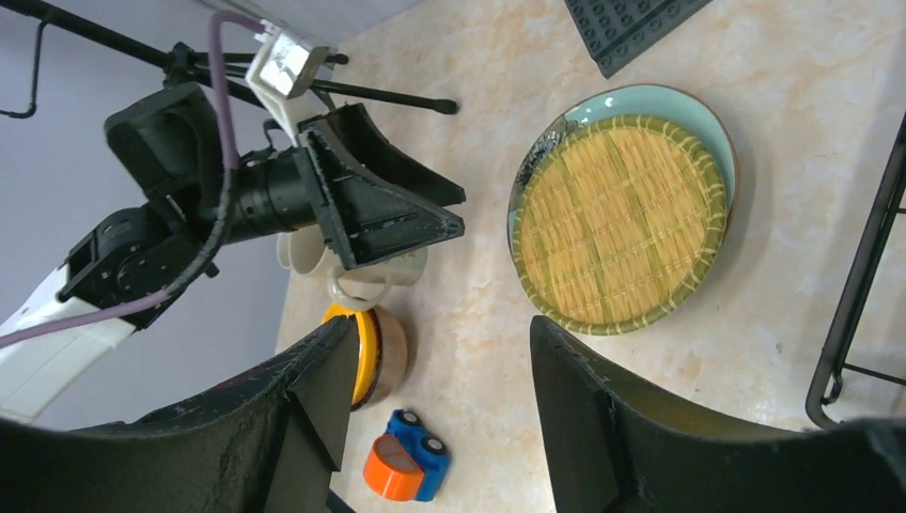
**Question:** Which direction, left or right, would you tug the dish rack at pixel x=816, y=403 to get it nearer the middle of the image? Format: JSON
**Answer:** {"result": "left"}

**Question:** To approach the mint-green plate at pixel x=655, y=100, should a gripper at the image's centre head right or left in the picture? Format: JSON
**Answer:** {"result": "right"}

